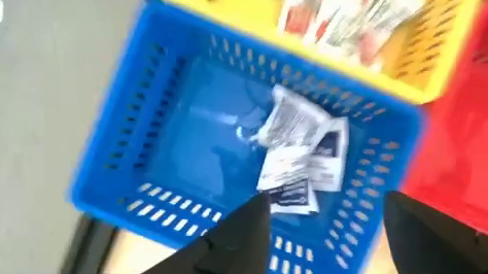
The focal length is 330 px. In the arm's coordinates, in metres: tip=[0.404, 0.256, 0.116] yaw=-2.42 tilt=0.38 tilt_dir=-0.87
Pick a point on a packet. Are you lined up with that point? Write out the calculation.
Packet: pixel (328, 155)
Where the gripper would land: (310, 179)
Gap right in the image ≈ 0.012 m
Gap up in the image ≈ 0.016 m
Image right, in the arm's axes = (cos(yaw), sin(yaw)) = (cos(-2.42), sin(-2.42)) = (-0.751, -0.661)
Image up, in the arm's axes = (-sin(yaw), cos(yaw)) = (0.661, -0.751)
Move = gap right * image right + gap up * image up = 0.012 * (-0.751, -0.661) + 0.016 * (0.661, -0.751) = (0.002, -0.020) m
Goal = tip + move = (0.404, 0.256) + (0.002, -0.020) = (0.406, 0.236) m
Distance to move = sqrt(0.002^2 + (-0.020)^2) = 0.02010 m
Lined up (within 0.02 m)? 0.02010 >= 0.02, so no
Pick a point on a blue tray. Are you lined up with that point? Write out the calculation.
Blue tray: pixel (171, 163)
Where the gripper would land: (310, 179)
Gap right in the image ≈ -0.088 m
Gap up in the image ≈ 0.010 m
Image right, in the arm's axes = (cos(yaw), sin(yaw)) = (cos(-2.42), sin(-2.42)) = (-0.751, -0.661)
Image up, in the arm's axes = (-sin(yaw), cos(yaw)) = (0.661, -0.751)
Move = gap right * image right + gap up * image up = -0.088 * (-0.751, -0.661) + 0.010 * (0.661, -0.751) = (0.073, 0.051) m
Goal = tip + move = (0.404, 0.256) + (0.073, 0.051) = (0.477, 0.307) m
Distance to move = sqrt(0.073^2 + 0.051^2) = 0.089 m
Lined up (within 0.02 m)? 0.089 >= 0.02, so no
